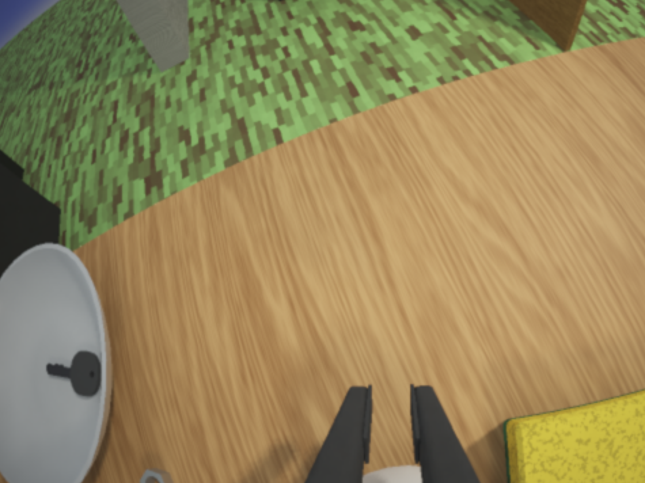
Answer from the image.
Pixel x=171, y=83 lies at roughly 151.5 cm from the camera.
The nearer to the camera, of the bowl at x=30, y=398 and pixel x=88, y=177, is the bowl at x=30, y=398.
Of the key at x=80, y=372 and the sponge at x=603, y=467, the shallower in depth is the sponge.
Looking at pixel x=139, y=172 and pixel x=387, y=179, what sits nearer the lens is pixel x=387, y=179.
